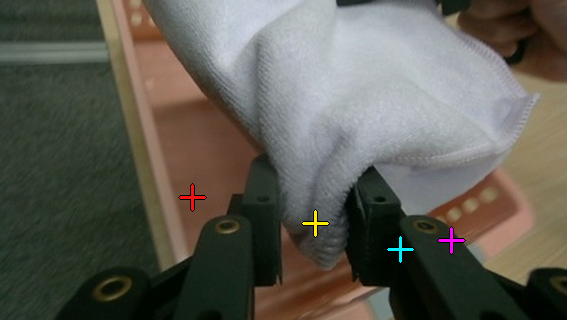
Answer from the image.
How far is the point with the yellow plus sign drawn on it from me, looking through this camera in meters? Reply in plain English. The point with the yellow plus sign drawn on it lies at roughly 0.093 meters from the camera.
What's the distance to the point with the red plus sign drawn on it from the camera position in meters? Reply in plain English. From the viewpoint of this photo, the point with the red plus sign drawn on it is 0.222 meters away.
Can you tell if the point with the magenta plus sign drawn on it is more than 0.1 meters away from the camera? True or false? false
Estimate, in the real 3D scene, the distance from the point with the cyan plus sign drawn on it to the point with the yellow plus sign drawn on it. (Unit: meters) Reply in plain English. Taking depth into account, the point with the cyan plus sign drawn on it and the point with the yellow plus sign drawn on it are 0.028 meters apart.
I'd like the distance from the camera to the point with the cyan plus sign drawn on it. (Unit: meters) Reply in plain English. The distance between the camera and the point with the cyan plus sign drawn on it comes out to 0.072 meters.
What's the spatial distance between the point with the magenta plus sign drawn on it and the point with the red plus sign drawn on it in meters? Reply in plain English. Going straight from the point with the magenta plus sign drawn on it to the point with the red plus sign drawn on it covers 0.187 meters.
